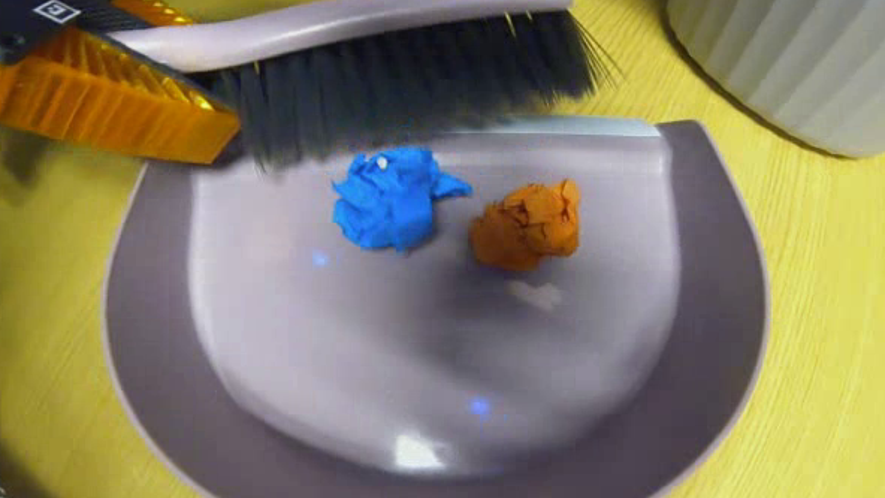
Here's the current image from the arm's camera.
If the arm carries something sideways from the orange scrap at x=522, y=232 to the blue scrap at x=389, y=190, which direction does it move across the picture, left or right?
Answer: Left.
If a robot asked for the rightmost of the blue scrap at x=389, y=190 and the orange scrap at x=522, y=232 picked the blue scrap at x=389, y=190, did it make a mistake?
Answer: Yes.
